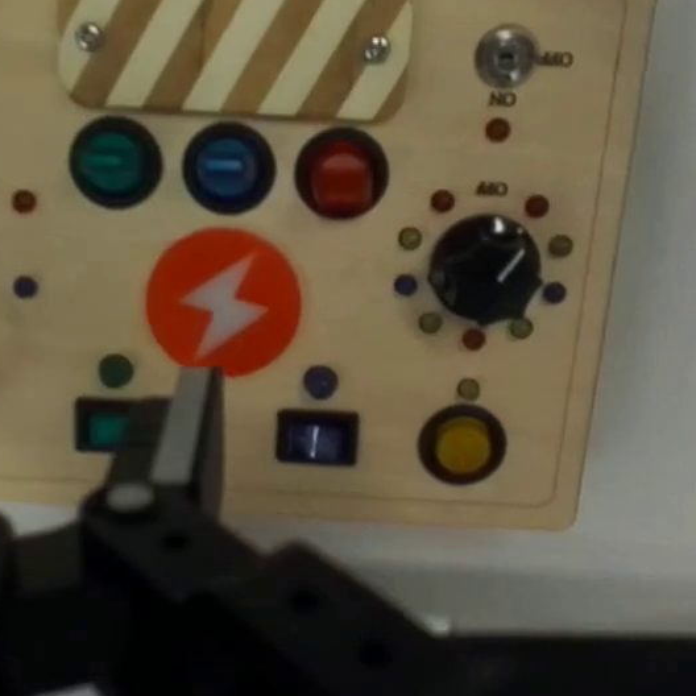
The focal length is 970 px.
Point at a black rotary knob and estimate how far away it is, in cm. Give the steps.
Pixel: (487, 270)
Edge pixels: (436, 243), (534, 292)
Span in the image = √((534 - 436)² + (292 - 243)²) = 110 px
Actual span ≈ 2.6 cm
Depth = focal length · actual span / span in the image = 970 · 2.6 / 110 = 22.9 cm
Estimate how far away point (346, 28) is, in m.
0.222
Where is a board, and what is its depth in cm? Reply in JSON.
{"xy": [245, 215], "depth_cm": 23.8}
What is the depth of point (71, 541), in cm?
11.4
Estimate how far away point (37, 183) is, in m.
0.239
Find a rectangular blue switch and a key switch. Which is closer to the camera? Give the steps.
Rectangular blue switch: pixel (318, 438), depth ≈ 24.9 cm
Key switch: pixel (508, 56), depth ≈ 22.3 cm
Depths: 22.3 < 24.9
Closer to the camera: key switch
